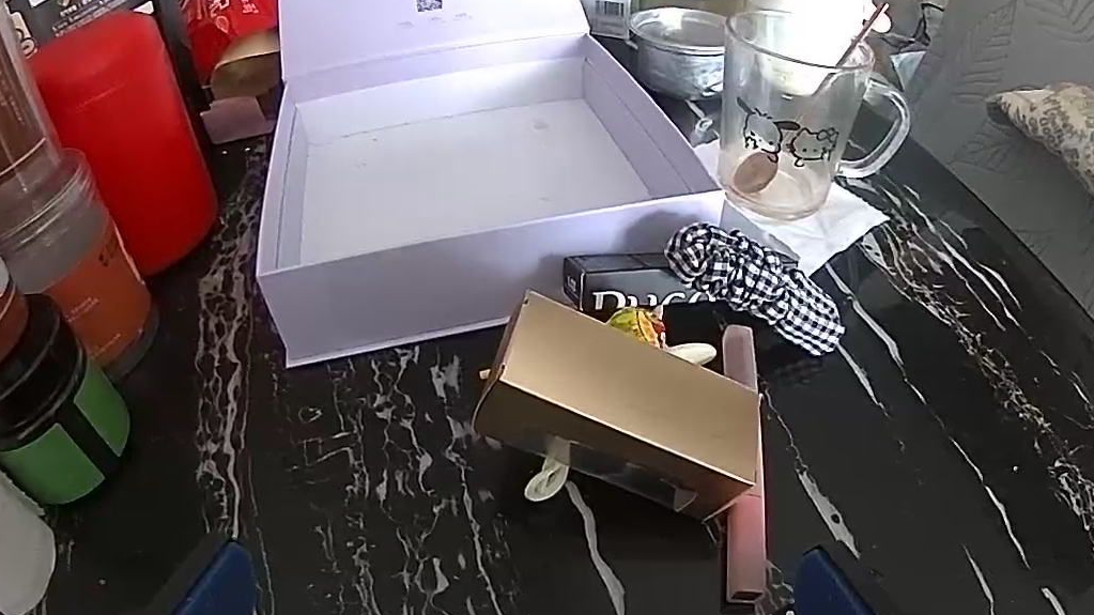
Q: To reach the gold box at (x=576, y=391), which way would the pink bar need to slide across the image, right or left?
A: left
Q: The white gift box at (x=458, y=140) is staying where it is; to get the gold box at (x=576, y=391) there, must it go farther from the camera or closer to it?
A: farther
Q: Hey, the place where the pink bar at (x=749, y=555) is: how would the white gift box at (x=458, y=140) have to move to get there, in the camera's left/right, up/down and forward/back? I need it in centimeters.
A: right by 12.6, down by 22.0, back by 21.5
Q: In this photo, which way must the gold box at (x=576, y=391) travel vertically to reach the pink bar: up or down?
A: down
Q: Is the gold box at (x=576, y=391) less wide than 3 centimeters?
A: No.
